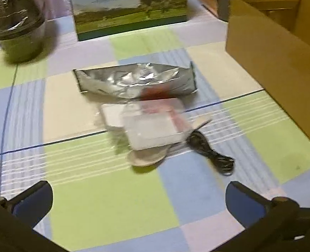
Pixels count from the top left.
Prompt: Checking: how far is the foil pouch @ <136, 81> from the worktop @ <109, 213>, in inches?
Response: 7.7 in

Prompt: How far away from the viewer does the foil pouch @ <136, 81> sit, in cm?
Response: 39.6 cm

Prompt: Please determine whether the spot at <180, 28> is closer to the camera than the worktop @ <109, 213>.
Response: nope

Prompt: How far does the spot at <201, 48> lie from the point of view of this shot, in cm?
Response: 55.2 cm

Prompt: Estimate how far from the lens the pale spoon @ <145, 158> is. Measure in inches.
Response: 13.7 in

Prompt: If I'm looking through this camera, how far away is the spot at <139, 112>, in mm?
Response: 383 mm

